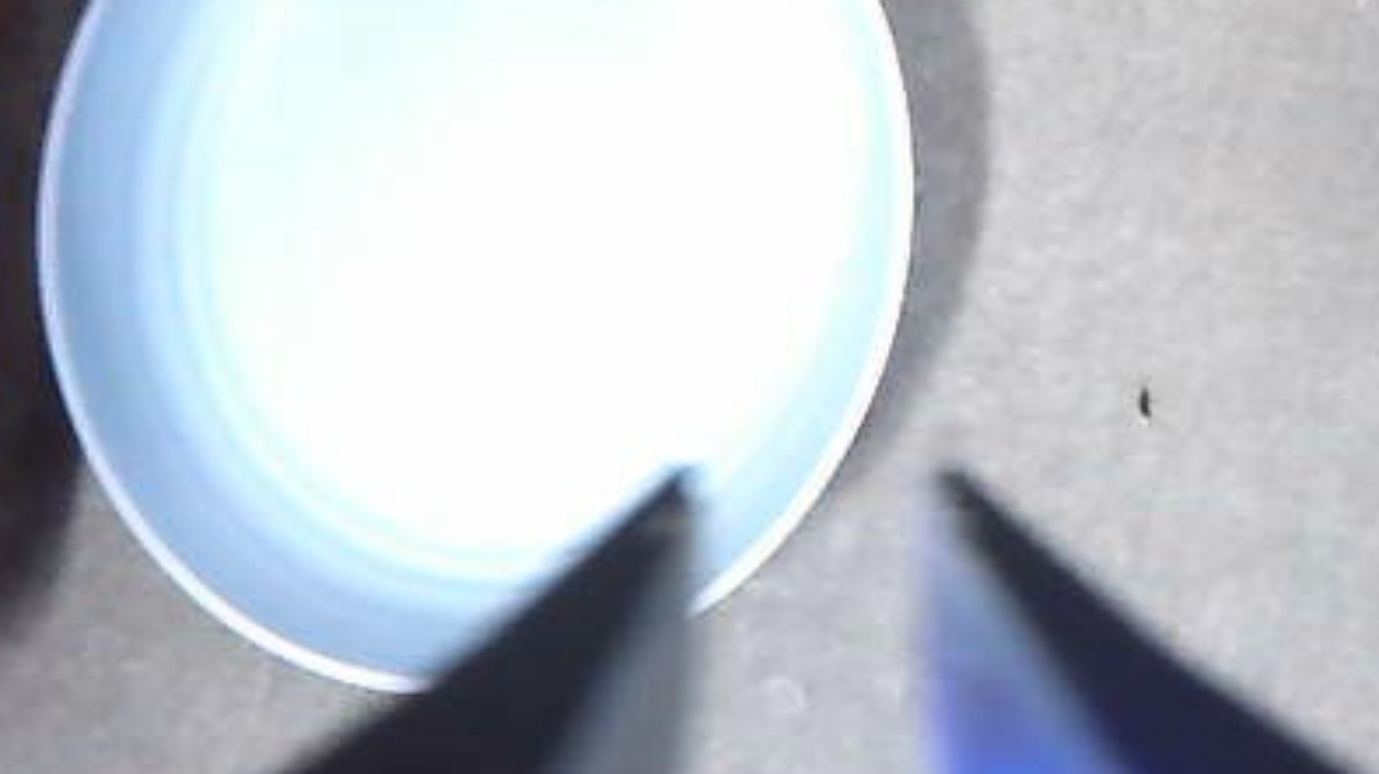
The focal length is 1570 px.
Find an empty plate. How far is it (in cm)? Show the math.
Position in the image: (474, 183)
Edges: (44, 307), (900, 82)
Size in the image = √((900 − 44)² + (307 − 82)²) = 885 px
Actual size ≈ 18.4 cm
Depth = focal length × actual size / size in the image = 1570 × 18.4 / 885 = 32.6 cm
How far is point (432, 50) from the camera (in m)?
0.356
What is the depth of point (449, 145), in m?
0.353
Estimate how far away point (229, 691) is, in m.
0.357
